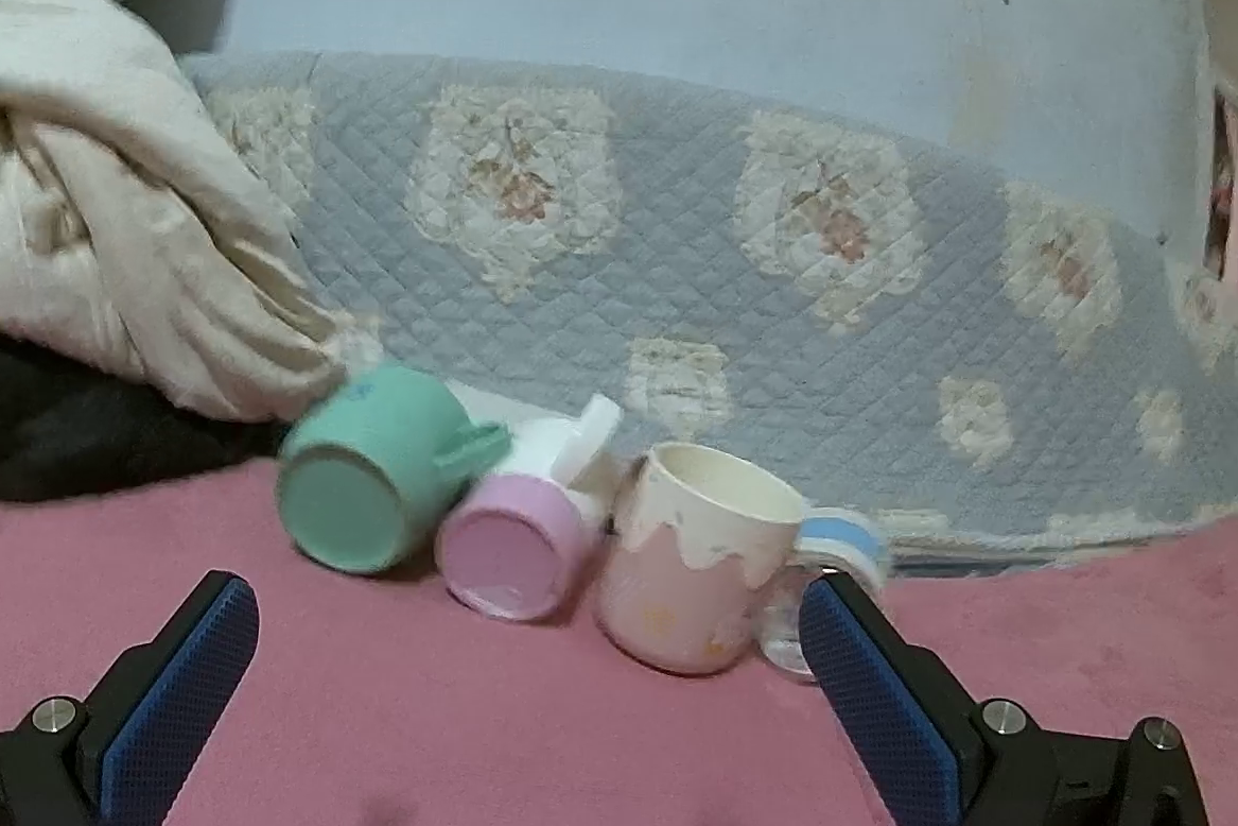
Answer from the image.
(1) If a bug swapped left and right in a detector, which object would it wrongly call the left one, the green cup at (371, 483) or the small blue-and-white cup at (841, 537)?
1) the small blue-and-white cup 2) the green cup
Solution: 1
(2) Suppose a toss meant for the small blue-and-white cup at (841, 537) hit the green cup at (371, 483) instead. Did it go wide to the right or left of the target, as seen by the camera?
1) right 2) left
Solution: 2
